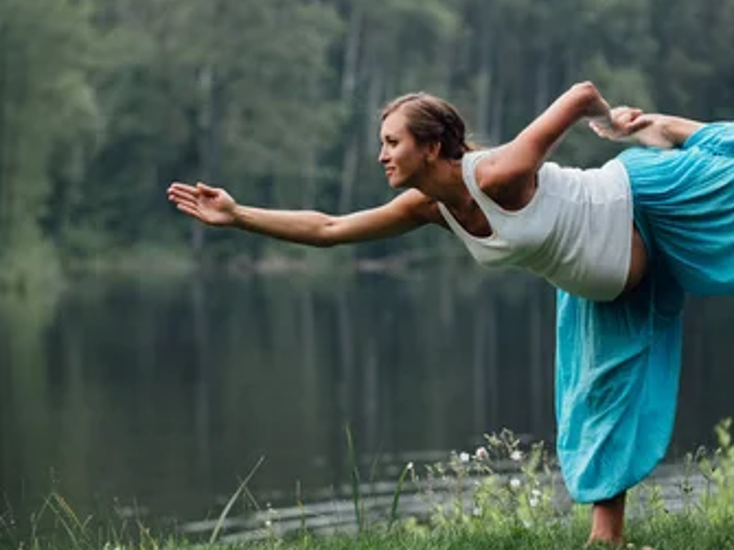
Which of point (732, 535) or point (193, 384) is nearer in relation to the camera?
point (732, 535)

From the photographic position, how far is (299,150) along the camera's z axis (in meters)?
71.5

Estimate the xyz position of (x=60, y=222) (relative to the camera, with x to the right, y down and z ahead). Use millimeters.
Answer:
(-11499, -1972, 67117)

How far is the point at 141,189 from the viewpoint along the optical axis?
69296mm

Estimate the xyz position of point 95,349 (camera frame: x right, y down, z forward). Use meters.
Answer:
(-5.22, 1.43, 34.41)

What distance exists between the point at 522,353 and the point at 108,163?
38630mm

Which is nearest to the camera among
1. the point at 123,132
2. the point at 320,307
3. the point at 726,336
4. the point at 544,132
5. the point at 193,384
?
the point at 544,132

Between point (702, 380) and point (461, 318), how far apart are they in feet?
50.7

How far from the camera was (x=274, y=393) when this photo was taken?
92.2ft

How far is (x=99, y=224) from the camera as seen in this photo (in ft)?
226

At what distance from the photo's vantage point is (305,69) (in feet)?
233

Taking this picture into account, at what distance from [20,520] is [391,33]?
63.8 meters

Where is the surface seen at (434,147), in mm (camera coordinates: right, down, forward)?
(259, -486, 6842)

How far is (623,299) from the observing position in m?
7.34

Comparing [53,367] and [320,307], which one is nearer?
[53,367]

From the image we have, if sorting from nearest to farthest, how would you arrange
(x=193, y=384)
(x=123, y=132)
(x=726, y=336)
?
(x=193, y=384) → (x=726, y=336) → (x=123, y=132)

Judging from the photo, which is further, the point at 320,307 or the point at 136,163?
the point at 136,163

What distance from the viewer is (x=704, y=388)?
90.2 ft

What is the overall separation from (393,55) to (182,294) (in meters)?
28.5

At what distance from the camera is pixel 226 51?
68667 mm

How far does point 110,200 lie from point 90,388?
4171cm

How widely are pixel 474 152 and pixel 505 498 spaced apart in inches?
151

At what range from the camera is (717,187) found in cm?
721
